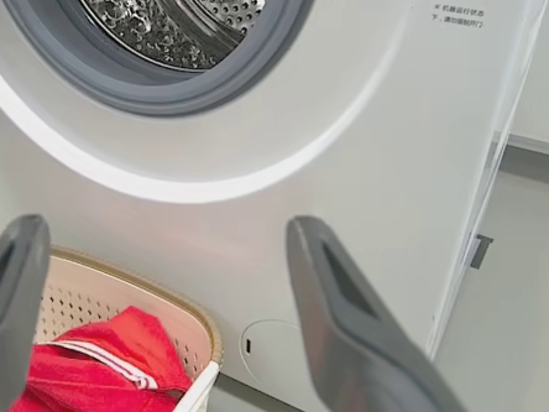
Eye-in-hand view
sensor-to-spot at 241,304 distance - 21.7 inches
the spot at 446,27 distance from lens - 15.1 inches
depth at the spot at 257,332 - 22.1 inches
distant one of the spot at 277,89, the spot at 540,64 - the spot at 540,64
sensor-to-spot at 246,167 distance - 19.7 inches
